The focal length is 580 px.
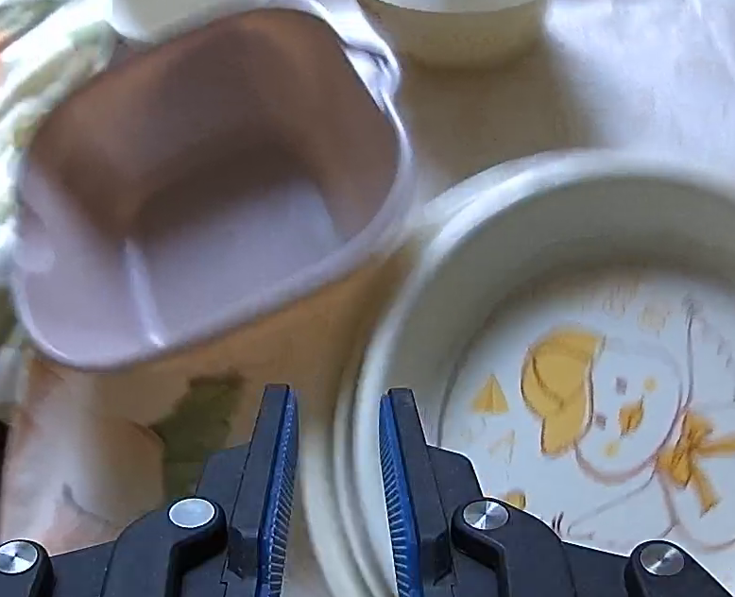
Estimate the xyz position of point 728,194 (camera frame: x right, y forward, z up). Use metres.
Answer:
(0.124, 0.168, 0.033)

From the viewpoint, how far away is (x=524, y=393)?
177mm

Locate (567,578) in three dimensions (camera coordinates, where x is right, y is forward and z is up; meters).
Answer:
(0.027, 0.067, -0.037)

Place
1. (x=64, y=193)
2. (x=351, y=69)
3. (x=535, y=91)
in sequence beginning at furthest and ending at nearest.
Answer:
(x=535, y=91), (x=64, y=193), (x=351, y=69)

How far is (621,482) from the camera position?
16.1 centimetres

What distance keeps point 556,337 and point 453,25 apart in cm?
13.3

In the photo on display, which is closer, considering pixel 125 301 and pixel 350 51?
pixel 350 51

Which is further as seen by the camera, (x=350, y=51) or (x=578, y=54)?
(x=578, y=54)

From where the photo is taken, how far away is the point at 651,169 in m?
0.173

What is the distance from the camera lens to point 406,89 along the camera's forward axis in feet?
0.864

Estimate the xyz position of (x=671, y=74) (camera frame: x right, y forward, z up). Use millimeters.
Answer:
(153, 246, 108)

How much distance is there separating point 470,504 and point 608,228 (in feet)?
0.433

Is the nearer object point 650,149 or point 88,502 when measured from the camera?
point 88,502

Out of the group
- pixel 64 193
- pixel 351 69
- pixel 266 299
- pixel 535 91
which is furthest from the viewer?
pixel 535 91

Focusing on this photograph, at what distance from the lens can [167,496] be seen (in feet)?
0.653

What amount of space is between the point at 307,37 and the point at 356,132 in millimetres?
48

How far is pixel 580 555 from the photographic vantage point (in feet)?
0.250

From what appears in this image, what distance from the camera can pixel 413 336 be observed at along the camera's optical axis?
171 millimetres

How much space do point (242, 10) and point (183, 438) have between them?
176 millimetres

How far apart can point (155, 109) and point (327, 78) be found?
80 mm

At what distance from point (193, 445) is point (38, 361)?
8.1 centimetres

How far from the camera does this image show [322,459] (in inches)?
6.61

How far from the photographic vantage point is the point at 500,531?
0.251 feet
